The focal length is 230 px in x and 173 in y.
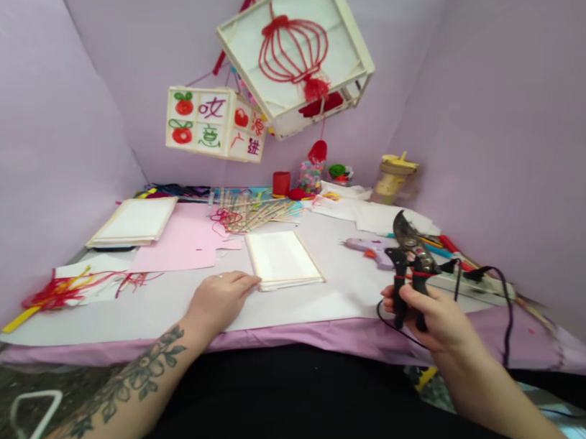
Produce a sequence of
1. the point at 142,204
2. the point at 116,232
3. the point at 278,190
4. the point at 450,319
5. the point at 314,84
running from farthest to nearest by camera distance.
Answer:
1. the point at 278,190
2. the point at 142,204
3. the point at 116,232
4. the point at 314,84
5. the point at 450,319

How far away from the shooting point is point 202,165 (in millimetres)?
731

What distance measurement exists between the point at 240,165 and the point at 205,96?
0.979 ft

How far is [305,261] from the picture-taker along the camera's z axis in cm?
44.6

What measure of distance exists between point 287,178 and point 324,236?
28.5cm

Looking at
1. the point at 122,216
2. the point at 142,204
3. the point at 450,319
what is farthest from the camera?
the point at 142,204

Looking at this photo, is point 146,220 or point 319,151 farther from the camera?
point 319,151

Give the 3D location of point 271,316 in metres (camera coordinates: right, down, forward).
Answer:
(-0.033, 0.196, 0.324)

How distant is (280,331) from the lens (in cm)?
30.8

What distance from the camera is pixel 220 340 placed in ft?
0.938

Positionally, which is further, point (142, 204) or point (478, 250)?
point (142, 204)

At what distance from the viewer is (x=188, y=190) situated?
0.700 m

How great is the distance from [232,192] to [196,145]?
26.6 cm

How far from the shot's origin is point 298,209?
66.0cm

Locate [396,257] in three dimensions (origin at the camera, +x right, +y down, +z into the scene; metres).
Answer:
(0.145, 0.072, 0.321)

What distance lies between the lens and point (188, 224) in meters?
0.539

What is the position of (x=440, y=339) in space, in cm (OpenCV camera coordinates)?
(17.2, 18.8, 25.8)

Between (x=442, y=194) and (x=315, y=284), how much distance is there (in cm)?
44.2

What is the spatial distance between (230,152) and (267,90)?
156mm

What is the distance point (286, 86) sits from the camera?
417 millimetres

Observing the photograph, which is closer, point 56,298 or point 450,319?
point 450,319

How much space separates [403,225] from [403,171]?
34.4 cm

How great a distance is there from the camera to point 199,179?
748 mm
